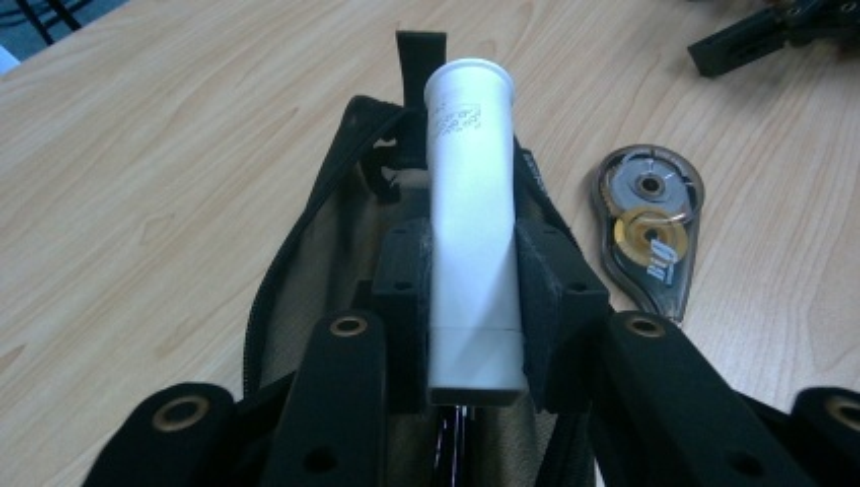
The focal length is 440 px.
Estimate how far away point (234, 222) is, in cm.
22.4
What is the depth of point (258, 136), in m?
0.252
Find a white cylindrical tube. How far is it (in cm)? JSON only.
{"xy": [467, 214], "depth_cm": 10.8}
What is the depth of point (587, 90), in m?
0.258
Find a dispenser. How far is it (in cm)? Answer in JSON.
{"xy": [652, 226], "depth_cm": 19.5}
